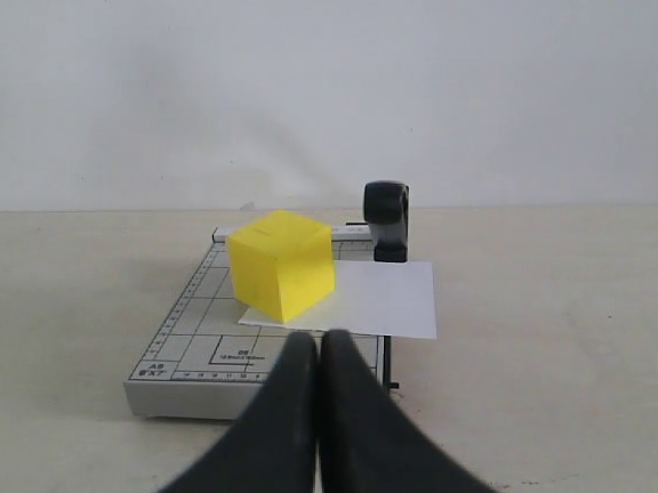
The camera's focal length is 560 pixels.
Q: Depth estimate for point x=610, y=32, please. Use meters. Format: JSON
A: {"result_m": 0.571}
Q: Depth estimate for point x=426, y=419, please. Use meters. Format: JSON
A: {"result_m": 0.390}
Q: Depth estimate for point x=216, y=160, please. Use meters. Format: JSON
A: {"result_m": 0.697}
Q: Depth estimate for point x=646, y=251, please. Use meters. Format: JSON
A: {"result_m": 0.563}
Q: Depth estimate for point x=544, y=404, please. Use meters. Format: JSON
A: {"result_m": 0.395}
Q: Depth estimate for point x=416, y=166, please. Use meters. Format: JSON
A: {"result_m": 0.667}
